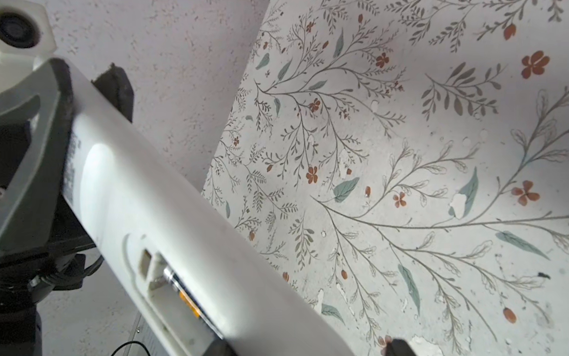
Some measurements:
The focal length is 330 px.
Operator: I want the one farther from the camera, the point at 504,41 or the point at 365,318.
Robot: the point at 365,318
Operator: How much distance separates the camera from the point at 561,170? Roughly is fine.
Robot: 0.18 m
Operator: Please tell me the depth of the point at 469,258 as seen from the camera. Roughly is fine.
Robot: 0.21 m
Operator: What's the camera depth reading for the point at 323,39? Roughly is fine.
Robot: 0.38 m
